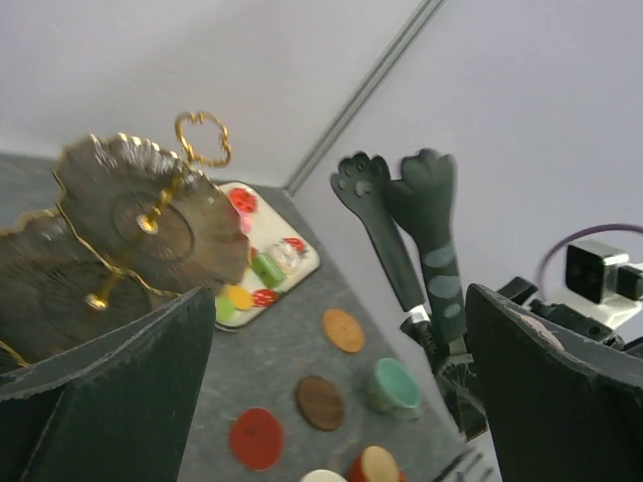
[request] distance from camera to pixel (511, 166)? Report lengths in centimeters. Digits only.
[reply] 78.1
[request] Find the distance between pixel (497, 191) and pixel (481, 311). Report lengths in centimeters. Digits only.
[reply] 73.5
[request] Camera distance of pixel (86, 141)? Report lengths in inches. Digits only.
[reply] 14.0
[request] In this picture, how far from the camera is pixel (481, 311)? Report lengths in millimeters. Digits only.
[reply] 129
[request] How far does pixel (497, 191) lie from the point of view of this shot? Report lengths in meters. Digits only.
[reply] 0.798
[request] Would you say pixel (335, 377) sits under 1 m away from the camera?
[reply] yes
